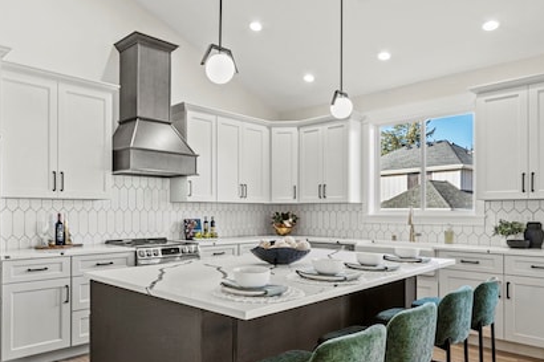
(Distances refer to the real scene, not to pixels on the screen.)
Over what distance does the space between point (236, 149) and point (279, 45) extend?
1.33 metres

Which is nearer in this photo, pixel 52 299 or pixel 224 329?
pixel 224 329

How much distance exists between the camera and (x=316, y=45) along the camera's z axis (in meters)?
5.26

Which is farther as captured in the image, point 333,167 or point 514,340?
point 333,167

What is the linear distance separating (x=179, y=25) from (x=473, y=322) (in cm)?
435

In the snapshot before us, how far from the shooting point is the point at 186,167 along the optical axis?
485cm

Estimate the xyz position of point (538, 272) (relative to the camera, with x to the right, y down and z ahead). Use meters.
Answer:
(2.26, 0.80, 4.09)

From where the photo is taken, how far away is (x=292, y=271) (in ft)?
8.31

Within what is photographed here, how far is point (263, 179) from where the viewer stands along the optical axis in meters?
6.08

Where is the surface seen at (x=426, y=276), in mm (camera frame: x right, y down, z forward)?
(1545, 976, 4682)

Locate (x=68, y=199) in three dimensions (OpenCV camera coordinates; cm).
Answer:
(-201, 18, 422)

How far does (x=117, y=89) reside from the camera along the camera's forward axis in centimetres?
443

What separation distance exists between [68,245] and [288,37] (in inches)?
129

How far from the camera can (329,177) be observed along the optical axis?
5.86 metres

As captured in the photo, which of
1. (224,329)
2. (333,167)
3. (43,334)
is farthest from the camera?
(333,167)

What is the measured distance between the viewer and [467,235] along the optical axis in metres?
5.03

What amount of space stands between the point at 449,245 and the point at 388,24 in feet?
7.45

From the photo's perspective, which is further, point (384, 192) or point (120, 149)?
point (384, 192)

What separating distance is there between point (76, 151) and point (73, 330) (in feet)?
5.43

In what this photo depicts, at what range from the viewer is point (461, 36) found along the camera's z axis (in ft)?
15.2

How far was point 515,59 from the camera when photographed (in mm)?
4811

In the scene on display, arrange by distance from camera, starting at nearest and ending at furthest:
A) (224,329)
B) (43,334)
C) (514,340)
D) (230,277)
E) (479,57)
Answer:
1. (224,329)
2. (230,277)
3. (43,334)
4. (514,340)
5. (479,57)

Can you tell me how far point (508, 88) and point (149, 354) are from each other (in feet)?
13.3
